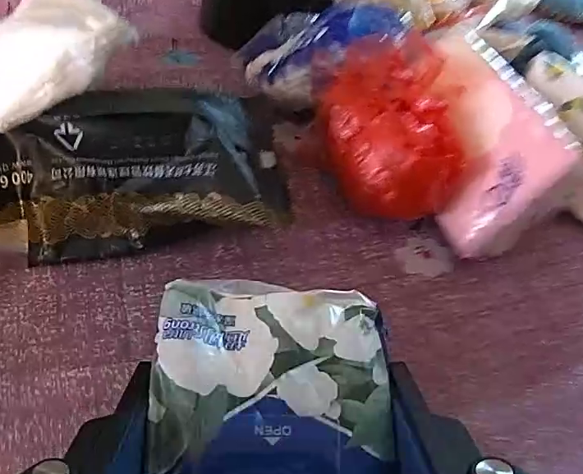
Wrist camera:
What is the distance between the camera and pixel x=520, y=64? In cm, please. The camera is 19.6 cm from pixel x=520, y=64.
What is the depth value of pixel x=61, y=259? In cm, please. 15.0 cm or so.
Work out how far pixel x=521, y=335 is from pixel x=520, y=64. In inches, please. About 4.6 in, straight-line.
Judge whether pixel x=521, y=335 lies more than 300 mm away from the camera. No
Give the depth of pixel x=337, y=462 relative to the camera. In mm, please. Approximately 93 mm.
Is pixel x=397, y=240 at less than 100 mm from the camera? No
